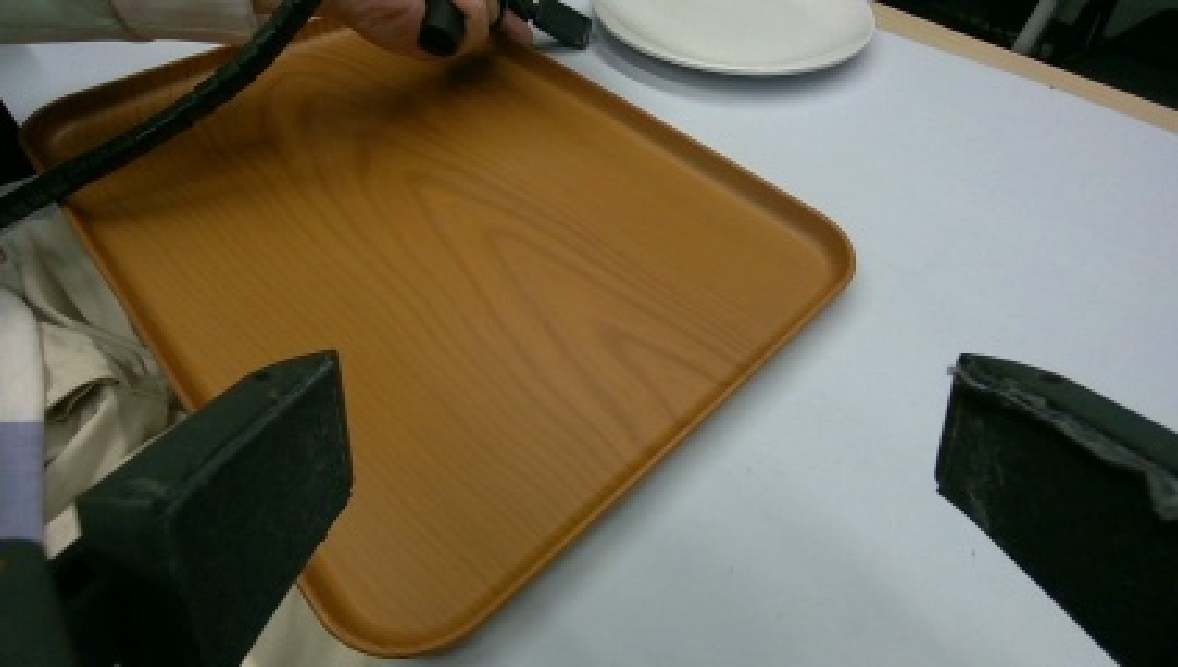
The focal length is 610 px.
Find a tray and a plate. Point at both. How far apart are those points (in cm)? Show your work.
Tray: at (448, 220), depth ≈ 29.7 cm
Plate: at (751, 37), depth ≈ 43.5 cm
Gap across the image ≈ 24.5 cm
Depth gap = 43.5 - 29.7 = 13.8 cm
Distance = √(gap across the image² + depth gap²) = √(24.5² + 13.8²) = 28.1 cm
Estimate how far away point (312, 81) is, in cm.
37.6
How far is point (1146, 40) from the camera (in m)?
0.92
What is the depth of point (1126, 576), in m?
0.06
